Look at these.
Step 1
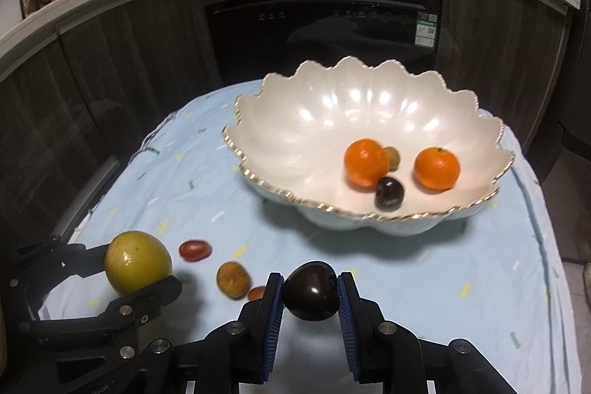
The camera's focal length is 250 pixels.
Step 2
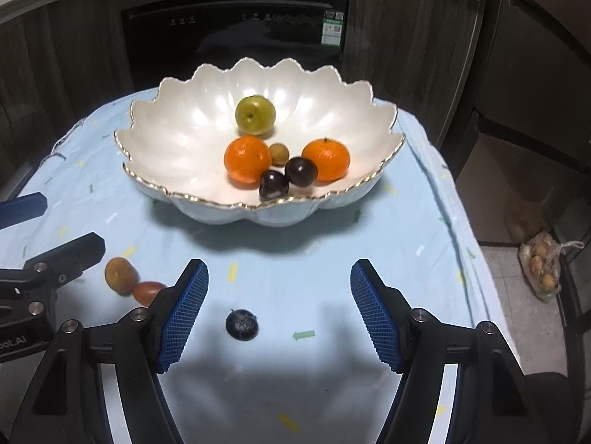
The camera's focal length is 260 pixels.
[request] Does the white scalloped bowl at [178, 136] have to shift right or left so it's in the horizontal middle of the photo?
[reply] right
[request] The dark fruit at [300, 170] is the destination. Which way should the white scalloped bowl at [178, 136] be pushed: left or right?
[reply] right
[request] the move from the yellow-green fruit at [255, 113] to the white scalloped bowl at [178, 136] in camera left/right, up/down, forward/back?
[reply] left by 3.8 inches, down by 0.8 inches and forward by 0.6 inches
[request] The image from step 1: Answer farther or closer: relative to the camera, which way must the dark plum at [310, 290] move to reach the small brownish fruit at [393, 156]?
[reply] farther
